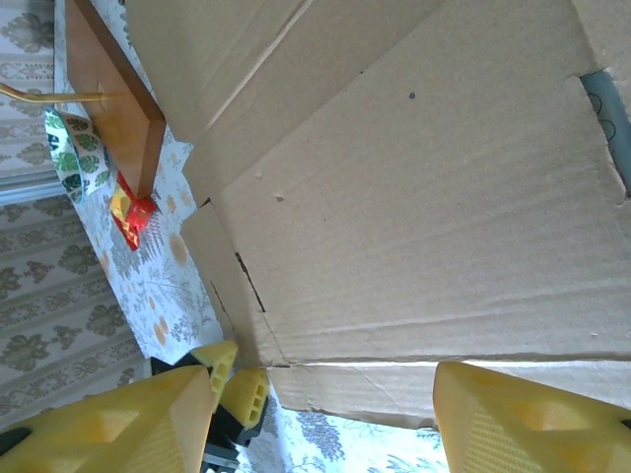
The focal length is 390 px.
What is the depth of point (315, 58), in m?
0.222
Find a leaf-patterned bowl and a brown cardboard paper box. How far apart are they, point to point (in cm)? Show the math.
Leaf-patterned bowl: at (80, 157), depth ≈ 44.7 cm
Brown cardboard paper box: at (417, 207), depth ≈ 20.4 cm
Difference in the image plane ≈ 34.0 cm
Depth difference = 44.7 - 20.4 = 24.3 cm
Straight-line distance = √(difference in the image plane² + depth difference²) = √(34.0² + 24.3²) = 41.8 cm
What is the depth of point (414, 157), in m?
0.197
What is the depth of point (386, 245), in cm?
22.6
